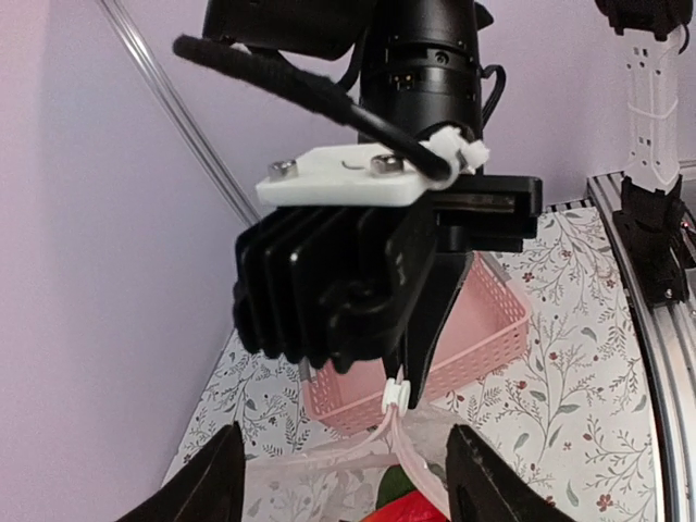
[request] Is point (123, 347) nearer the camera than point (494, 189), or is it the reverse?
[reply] Point (494, 189)
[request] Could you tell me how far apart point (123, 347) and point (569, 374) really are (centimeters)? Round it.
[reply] ~66 centimeters
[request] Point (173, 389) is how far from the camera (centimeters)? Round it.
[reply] ~60 centimeters
